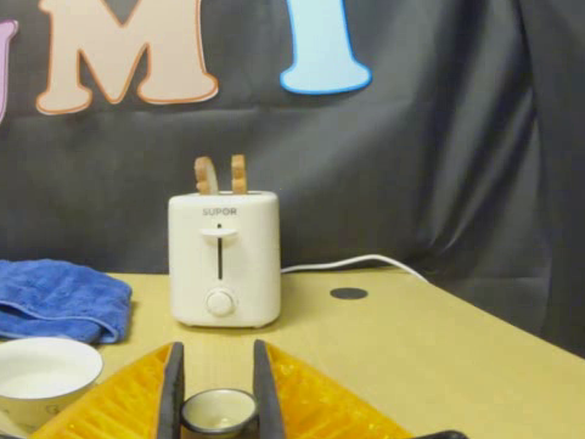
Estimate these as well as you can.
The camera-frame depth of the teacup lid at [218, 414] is 4.6 in.
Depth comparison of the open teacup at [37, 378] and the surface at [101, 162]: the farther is the surface at [101, 162].
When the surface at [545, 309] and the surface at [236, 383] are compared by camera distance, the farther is the surface at [545, 309].
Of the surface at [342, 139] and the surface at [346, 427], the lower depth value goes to the surface at [346, 427].
